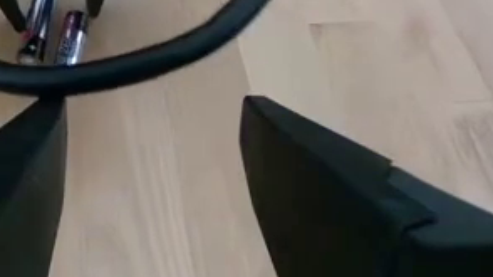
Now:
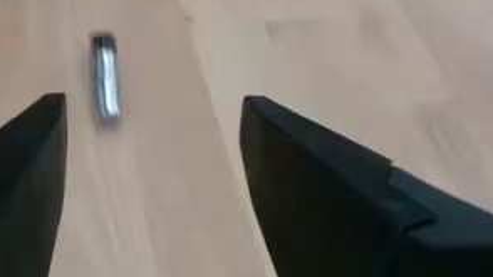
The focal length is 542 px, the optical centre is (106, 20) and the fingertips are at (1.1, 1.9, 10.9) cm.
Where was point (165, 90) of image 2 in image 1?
[207, 86]
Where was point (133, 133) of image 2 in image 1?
[174, 124]
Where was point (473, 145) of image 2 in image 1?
out of view
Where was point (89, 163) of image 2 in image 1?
[129, 153]
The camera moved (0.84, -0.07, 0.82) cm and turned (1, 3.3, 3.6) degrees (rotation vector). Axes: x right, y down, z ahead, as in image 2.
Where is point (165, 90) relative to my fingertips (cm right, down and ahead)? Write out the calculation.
Match in image 1: (207, 86)
Lens distortion: small
Without the rotation = (207, 86) rotated by (-1, -3.3, -3.6) degrees = (179, 90)
Parallax in x = 179 - 165 = 14 px
Pixels from centre = 179 - 106 = 73 px
Depth = (focal length * move right - pixels from centre * move ahead) / parallax = (542 * 0.84 - 73 * 0.82) / 14 = (455.28 - 59.86) / 14 = 395.42 / 14 = 28.2 cm
Right of the camera = (x - centre x) * depth / focal length = (165 - 106) * 28.2 / 542 = 3.1 cm
Down from the camera = (y - centre y) * depth / focal length = (90 - 20) * 28.2 / 542 = 3.6 cm
Offset = (right, down, depth) - fingertips = (3.1, 3.6, 28.2) - (1.1, 1.9, 10.9) = (2.0, 1.7, 17.3) cm
If I closed now, would that point be between the fingertips? no
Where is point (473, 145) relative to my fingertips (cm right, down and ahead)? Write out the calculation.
Match in image 1: out of view, so can't triangulate
Depth by eye ~ 28.2 cm
Right of the camera ~ 19.4 cm
Down from the camera ~ 6.6 cm
Offset = (right, down, depth) - fingertips = (19.4, 6.6, 28.2) - (1.1, 1.9, 10.9) = (18.3, 4.7, 17.3) cm
If I closed now, would that point be between the fingertips? no
